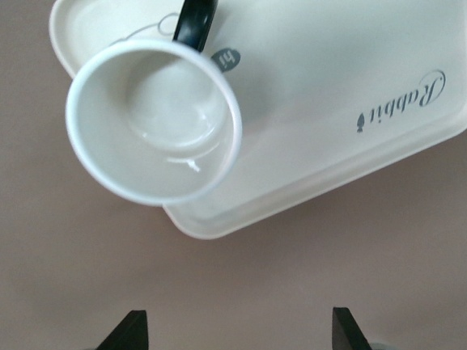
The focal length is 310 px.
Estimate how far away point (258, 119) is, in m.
0.27
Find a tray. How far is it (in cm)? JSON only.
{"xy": [364, 65], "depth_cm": 26.0}
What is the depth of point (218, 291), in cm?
35.7
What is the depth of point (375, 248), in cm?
35.8
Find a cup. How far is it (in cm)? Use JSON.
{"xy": [154, 122], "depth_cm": 25.7}
